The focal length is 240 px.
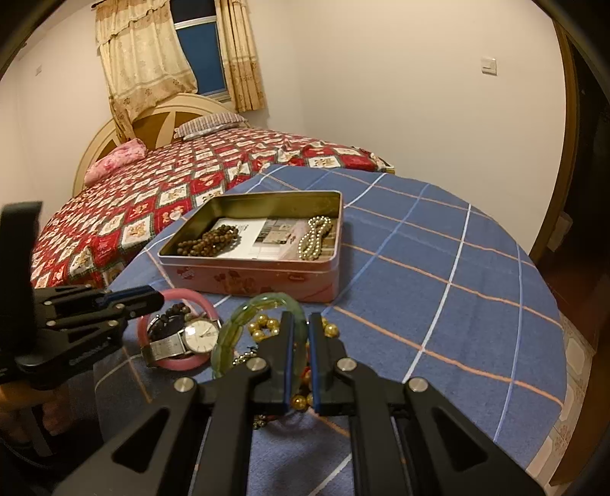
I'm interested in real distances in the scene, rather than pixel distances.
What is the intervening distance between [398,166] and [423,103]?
0.536m

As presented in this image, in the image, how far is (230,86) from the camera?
1.739 m

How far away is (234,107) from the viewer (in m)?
1.874

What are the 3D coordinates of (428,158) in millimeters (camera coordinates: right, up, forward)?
(831, 646, 1216)

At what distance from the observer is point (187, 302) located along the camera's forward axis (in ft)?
0.708

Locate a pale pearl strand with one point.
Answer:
[314, 237]

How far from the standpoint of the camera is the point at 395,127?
1325 mm

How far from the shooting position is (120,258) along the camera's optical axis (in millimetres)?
404

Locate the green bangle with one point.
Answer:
(229,335)

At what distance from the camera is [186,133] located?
5.298 ft

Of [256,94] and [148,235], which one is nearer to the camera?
[148,235]

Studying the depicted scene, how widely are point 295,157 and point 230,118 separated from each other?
5.288 ft

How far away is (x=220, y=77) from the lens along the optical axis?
1.723 m

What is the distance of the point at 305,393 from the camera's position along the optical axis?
0.147 m

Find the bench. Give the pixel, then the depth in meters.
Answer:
(438, 274), 0.224 meters

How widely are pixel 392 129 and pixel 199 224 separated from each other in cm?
157.9

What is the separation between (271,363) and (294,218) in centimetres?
28.3

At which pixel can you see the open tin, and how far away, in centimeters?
(249, 280), 21.8 centimeters

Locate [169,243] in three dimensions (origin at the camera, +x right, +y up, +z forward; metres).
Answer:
(-0.157, 0.021, 0.255)

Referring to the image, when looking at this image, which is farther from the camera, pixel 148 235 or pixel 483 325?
pixel 148 235

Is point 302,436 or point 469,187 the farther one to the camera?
point 469,187

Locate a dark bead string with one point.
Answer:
(173, 309)
